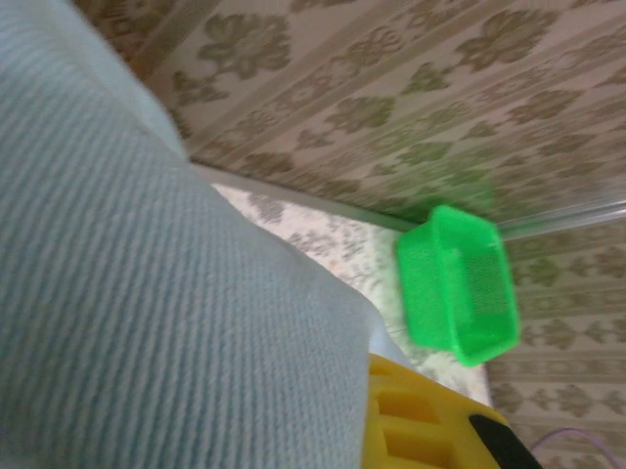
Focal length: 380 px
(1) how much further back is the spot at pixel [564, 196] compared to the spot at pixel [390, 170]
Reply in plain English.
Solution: The spot at pixel [564, 196] is farther by 23.3 cm.
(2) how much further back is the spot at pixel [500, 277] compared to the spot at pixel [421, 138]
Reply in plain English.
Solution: The spot at pixel [500, 277] is farther by 42.3 cm.
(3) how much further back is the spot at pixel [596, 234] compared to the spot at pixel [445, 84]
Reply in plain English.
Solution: The spot at pixel [596, 234] is farther by 48.8 cm.
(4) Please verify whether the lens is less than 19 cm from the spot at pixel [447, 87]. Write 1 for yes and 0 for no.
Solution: 0
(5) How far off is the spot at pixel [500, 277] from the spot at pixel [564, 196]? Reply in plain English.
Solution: They're about 21.5 cm apart.
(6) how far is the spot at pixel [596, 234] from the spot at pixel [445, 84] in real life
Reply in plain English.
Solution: roughly 70.9 cm
